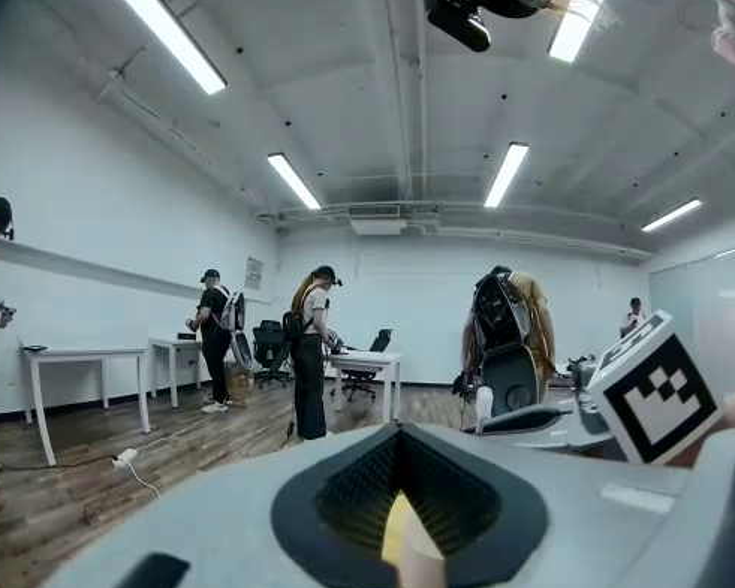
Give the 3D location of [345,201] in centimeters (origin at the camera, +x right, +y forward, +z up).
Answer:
(-40.5, 386.0, 162.3)

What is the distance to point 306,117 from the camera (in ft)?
7.150

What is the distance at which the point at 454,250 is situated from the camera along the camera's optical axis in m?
3.687

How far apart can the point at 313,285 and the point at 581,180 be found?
3.794 meters

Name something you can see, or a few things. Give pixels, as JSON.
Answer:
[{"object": "cup", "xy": [421, 567]}]

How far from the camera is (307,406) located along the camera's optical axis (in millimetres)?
1741

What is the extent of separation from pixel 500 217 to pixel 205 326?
14.394ft

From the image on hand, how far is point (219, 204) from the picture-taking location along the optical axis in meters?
2.948

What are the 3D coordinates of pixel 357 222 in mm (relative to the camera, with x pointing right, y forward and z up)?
(-179, 3639, 1171)

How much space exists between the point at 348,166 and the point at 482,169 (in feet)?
6.053

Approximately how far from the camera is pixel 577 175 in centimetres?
219.5

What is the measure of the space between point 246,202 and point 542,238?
15.857 feet

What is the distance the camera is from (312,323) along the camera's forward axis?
1.850 m

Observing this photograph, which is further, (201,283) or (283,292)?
(283,292)

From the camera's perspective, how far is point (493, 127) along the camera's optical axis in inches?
78.62

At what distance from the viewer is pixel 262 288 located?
400.9 cm

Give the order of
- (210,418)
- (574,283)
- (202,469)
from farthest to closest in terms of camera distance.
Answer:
(574,283), (210,418), (202,469)

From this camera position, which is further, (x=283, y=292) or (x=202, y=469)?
(x=283, y=292)
